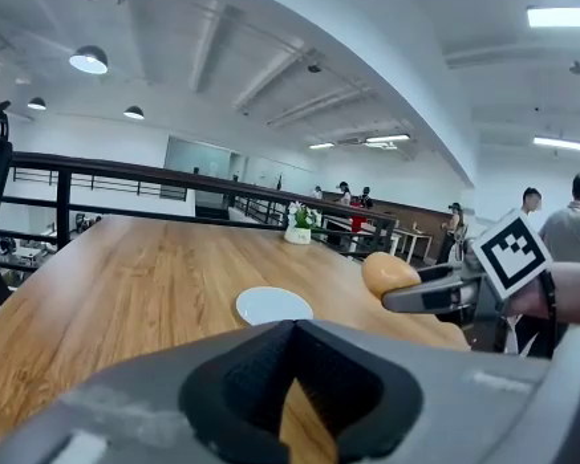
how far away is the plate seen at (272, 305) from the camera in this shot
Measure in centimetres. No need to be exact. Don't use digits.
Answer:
thirty-nine centimetres
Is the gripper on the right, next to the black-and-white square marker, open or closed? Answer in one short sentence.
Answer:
It is closed on an object.
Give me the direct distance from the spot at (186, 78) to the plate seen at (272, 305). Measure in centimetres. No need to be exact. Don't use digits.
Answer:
five hundred ninety-eight centimetres
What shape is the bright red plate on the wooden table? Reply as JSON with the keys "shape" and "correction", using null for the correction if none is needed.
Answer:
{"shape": "round", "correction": "The plate is white, not bright red."}
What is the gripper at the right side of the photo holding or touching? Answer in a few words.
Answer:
a rounded orange object
